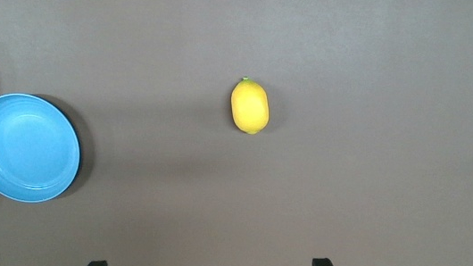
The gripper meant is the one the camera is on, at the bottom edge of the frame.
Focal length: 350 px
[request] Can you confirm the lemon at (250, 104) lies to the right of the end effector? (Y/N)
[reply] Y
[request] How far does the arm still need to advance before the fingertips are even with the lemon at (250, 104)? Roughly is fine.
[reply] Close to 38 cm.
